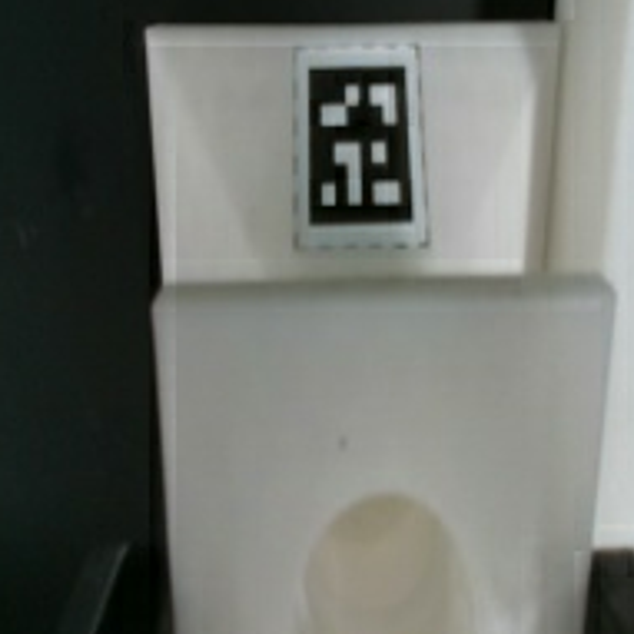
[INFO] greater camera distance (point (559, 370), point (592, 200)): Point (592, 200)
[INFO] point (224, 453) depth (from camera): 6.5 centimetres
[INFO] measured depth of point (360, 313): 6.2 centimetres
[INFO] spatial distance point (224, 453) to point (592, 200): 7.3 centimetres
